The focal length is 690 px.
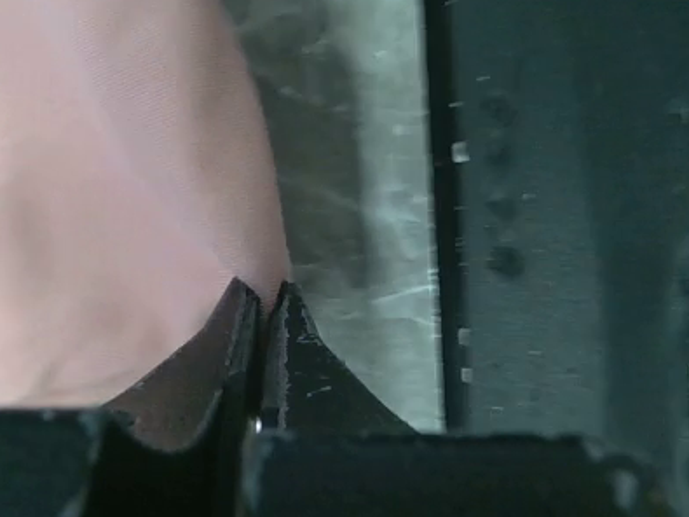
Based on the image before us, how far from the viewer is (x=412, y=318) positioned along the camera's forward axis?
0.20 metres

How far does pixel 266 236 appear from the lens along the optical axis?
0.526ft

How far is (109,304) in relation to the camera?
7.23 inches

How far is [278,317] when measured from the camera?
12.1cm

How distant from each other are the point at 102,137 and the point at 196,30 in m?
0.04

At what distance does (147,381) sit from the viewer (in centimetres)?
9.1

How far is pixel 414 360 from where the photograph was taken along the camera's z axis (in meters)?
0.20

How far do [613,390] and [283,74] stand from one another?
129mm

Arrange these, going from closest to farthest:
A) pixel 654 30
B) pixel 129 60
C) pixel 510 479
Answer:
pixel 510 479 < pixel 129 60 < pixel 654 30

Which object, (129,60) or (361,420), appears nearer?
(361,420)

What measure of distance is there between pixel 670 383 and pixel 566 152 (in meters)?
0.07

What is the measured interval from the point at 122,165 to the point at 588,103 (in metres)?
0.12

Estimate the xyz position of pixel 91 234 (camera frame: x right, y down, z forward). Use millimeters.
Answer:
(-68, -6, 180)

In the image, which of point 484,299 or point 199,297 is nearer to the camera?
point 199,297

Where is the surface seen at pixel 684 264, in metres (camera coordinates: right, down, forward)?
(0.092, 0.001, 0.190)

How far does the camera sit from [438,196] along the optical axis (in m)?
0.20

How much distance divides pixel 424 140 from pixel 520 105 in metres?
0.03

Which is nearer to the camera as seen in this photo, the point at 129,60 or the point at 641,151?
the point at 129,60

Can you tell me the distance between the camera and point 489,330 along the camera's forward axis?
0.20m

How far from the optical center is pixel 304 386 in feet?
0.29

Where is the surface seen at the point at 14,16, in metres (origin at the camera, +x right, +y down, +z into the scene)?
(-0.087, -0.063, 0.170)

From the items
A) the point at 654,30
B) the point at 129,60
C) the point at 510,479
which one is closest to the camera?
the point at 510,479

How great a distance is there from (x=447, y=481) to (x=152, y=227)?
0.15 metres
